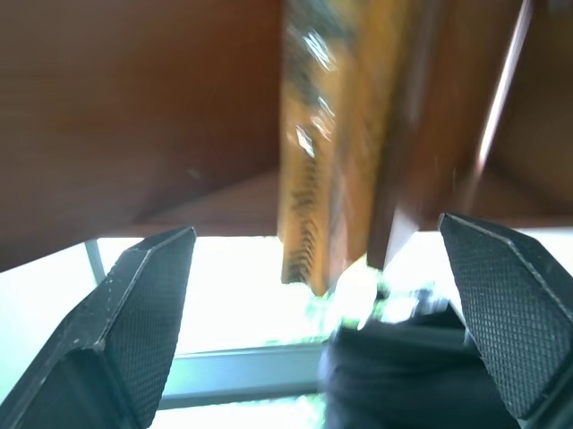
camera distance: the spot at pixel <540, 371> less than the spot at pixel <175, 286>?
Answer:
Yes.
Say which is nearer to the lens: the spot at pixel <187, 233> or the spot at pixel <110, 404>.
Answer:
The spot at pixel <110, 404>.
Could you tell me how far apart the spot at pixel <175, 286> and the spot at pixel <486, 279> really are?
Answer:
0.075 meters.
What's the depth of the spot at pixel <569, 284> in this frame?
Answer:
0.067 meters.
Next, the distance between the spot at pixel <161, 268> and the spot at pixel <569, 284>.
Answer:
0.084 meters.
Depth estimate for the spot at pixel <486, 279>, please.
Answer:
0.082 meters.
